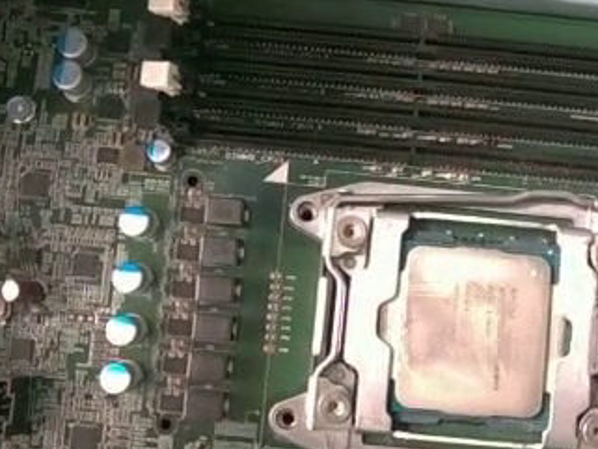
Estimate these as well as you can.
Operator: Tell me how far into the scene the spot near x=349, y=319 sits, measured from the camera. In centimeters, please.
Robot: 19.4
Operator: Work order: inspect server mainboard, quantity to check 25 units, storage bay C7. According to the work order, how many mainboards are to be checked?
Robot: 25 units
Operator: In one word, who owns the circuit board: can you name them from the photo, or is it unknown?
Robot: Unknown
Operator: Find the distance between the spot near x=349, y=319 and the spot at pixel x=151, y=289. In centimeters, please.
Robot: 5.4
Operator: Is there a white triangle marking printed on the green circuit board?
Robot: Yes, there is.
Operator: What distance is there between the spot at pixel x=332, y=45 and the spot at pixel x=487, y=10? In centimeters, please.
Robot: 4.5
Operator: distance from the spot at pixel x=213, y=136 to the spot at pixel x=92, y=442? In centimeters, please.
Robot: 8.8
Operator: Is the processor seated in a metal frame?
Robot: Yes, it is.
